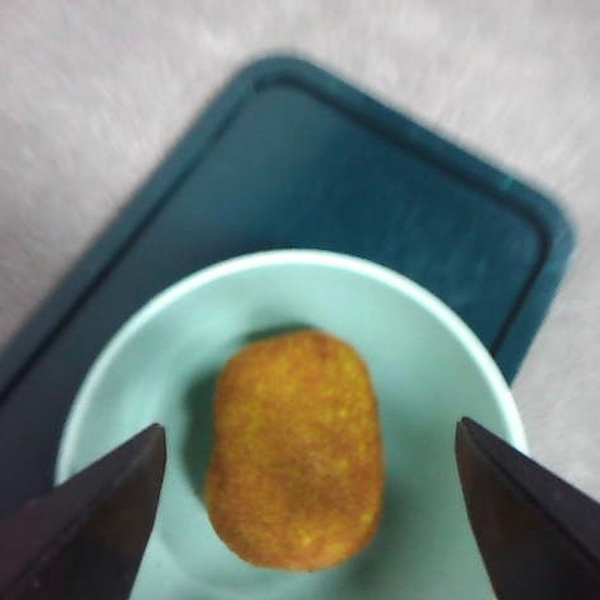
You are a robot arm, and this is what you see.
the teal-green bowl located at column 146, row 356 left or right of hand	Left
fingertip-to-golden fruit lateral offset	Left: 0.5 centimetres
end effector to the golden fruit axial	3.2 centimetres
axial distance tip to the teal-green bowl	4.8 centimetres
